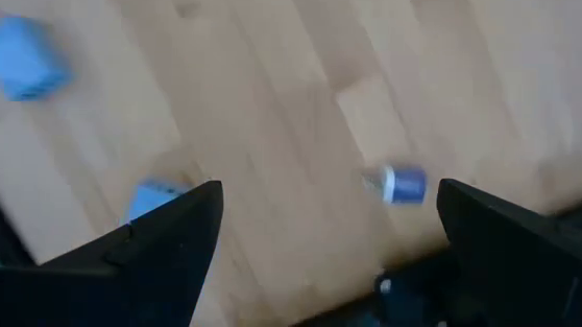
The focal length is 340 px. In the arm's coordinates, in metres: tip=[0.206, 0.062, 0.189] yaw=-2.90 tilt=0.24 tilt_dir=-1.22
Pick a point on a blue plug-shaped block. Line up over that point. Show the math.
Blue plug-shaped block: pixel (23, 64)
Going straight down, the gripper lands at: (320, 129)
Error right in the picture ≈ -0.243 m
Error up in the picture ≈ 0.056 m
Picture right, in the arm's axes = (cos(yaw), sin(yaw)) = (cos(-2.90), sin(-2.90)) = (-0.971, -0.239)
Picture up, in the arm's axes = (-sin(yaw), cos(yaw)) = (0.239, -0.971)
Move = error right · picture right + error up · picture up = -0.243 · (-0.971, -0.239) + 0.056 · (0.239, -0.971) = (0.249, 0.004) m
Target = tip + move = (0.206, 0.062) + (0.249, 0.004) = (0.455, 0.066) m
Distance to move = √(0.249² + 0.004²) = 0.249 m
Lined up to begin with (within 0.02 m)? 0.249 ≥ 0.02, so no
